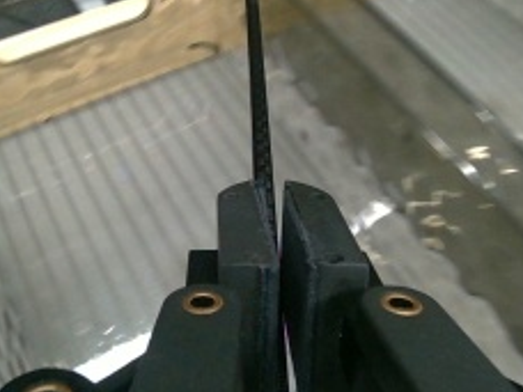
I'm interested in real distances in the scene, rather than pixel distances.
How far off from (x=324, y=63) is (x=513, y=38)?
6.52 inches

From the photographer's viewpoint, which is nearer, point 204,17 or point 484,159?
point 484,159

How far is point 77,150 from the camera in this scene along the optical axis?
0.787 feet

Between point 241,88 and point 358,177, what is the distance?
8.8cm

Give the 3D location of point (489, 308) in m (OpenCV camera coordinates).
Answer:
(0.079, 0.039, 0.179)

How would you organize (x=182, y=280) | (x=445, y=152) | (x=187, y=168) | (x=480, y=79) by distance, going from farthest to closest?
(x=480, y=79) > (x=187, y=168) > (x=182, y=280) > (x=445, y=152)

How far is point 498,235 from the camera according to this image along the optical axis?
16.1 cm

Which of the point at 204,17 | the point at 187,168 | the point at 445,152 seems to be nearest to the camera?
the point at 445,152

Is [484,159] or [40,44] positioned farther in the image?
[40,44]

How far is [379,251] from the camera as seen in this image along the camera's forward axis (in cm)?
22.2

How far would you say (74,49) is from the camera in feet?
0.780

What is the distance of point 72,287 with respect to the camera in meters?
0.205

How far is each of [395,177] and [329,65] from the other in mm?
52

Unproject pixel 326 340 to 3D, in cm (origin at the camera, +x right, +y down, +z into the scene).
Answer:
(1.0, 2.3, 7.9)

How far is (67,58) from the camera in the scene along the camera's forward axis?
9.40 inches

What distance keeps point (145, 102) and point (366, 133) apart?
4.75 inches

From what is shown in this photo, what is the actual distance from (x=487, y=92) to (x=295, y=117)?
0.118 metres

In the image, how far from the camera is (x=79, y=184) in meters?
0.230

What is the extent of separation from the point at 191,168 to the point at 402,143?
102 millimetres

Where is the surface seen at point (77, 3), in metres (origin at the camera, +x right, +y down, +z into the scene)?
(-0.085, -0.088, 0.221)

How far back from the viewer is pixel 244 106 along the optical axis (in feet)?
0.855

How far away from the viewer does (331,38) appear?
19.4 cm

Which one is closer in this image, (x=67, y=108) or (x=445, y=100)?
(x=445, y=100)
